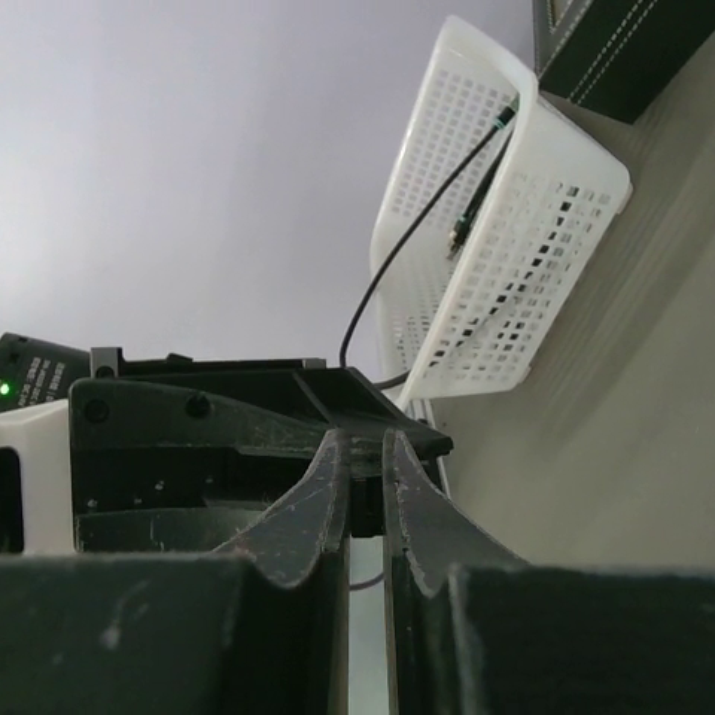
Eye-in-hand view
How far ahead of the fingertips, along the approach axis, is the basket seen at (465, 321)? That'd be 0.204 meters.
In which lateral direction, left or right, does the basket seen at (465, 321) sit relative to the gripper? right
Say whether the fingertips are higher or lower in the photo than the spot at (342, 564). In the photo, the fingertips appear higher than the spot at (342, 564).
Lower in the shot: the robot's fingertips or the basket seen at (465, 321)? In the shot, the robot's fingertips appear lower than the basket seen at (465, 321).
